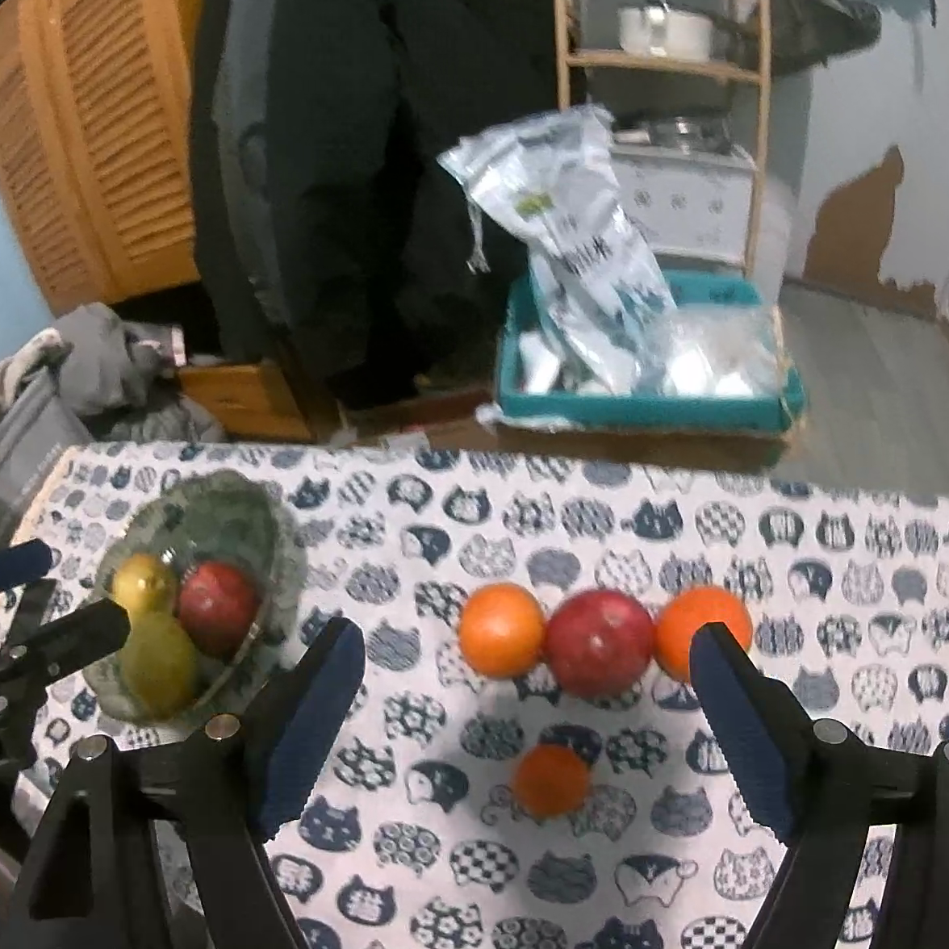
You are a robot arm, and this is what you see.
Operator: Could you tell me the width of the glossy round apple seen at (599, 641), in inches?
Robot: That'd be about 2.7 in.
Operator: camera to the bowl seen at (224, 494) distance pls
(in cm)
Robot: 43.3 cm from the camera.
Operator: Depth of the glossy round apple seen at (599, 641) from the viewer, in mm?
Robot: 278 mm from the camera.
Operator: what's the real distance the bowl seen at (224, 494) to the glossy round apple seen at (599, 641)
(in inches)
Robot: About 15.2 in apart.
